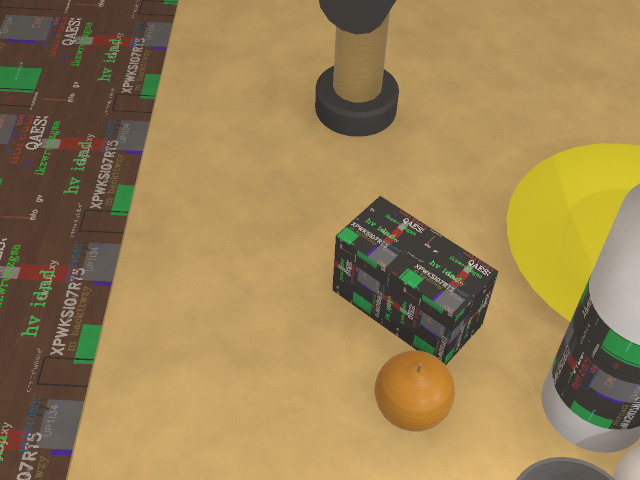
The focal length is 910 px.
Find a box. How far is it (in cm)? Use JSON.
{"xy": [412, 279], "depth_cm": 73.5}
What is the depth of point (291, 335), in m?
0.794
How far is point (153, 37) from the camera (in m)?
2.286
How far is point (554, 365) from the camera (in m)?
0.726
